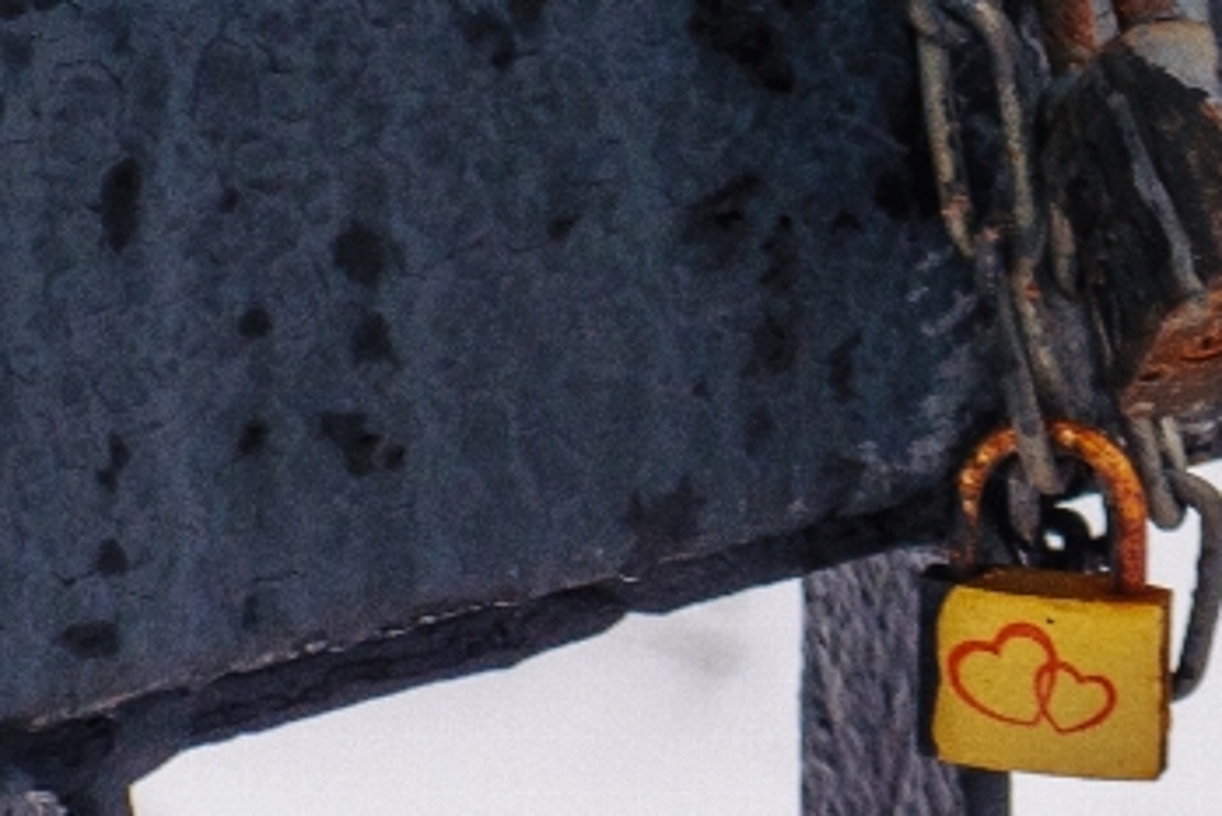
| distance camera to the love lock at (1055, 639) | 83.8 centimetres |
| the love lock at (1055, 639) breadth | 3.1 centimetres |
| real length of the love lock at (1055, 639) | 4.6 centimetres |
